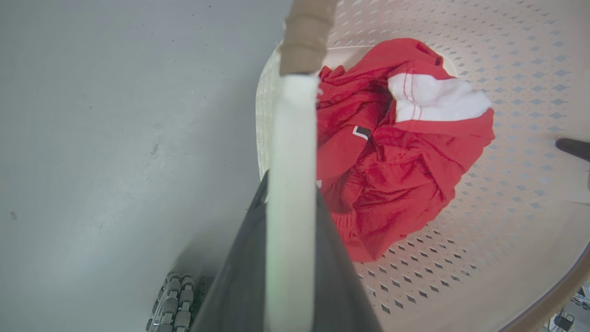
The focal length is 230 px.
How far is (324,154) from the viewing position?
0.667 ft

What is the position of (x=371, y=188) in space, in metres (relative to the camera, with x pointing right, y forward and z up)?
(0.067, 0.200, -0.026)

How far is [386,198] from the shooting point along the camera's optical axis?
20.1 centimetres

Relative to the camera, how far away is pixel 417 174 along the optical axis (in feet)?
0.646

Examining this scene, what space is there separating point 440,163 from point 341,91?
0.360 feet

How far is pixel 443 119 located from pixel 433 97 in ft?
0.064

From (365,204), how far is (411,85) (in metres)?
0.108

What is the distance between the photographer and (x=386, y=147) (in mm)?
191

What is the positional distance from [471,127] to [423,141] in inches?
1.57

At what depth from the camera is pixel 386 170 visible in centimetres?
19.3

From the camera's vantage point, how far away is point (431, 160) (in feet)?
0.637

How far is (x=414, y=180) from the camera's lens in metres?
0.196

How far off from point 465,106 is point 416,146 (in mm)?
50

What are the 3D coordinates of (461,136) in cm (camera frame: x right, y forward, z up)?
(14.1, 19.0, 1.9)

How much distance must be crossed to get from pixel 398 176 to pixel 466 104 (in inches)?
3.17

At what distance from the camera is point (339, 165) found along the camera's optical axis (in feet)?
0.657

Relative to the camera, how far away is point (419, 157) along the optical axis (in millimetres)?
197

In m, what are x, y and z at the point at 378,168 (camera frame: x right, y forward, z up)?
(0.072, 0.196, -0.009)
